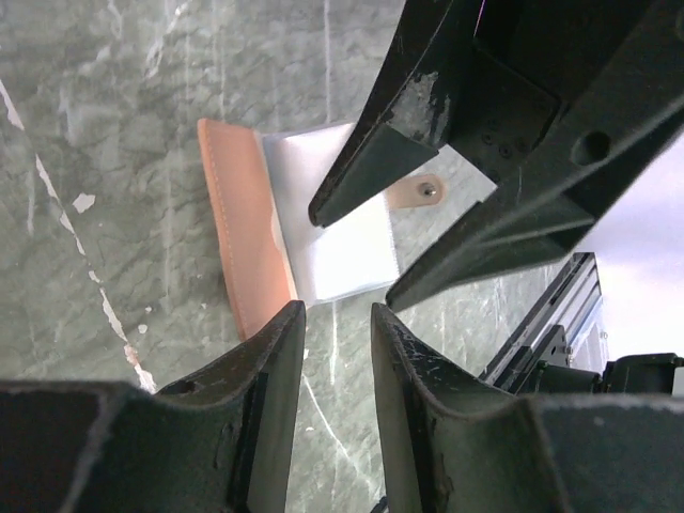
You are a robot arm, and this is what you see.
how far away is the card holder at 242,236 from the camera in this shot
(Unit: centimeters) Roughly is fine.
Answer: 18cm.
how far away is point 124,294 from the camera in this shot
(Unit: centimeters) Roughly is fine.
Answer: 18cm.
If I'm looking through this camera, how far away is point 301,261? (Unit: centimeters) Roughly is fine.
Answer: 23cm.
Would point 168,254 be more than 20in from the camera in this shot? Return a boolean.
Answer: False
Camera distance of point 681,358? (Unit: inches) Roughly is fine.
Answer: 15in.
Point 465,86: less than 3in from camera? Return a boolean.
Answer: False
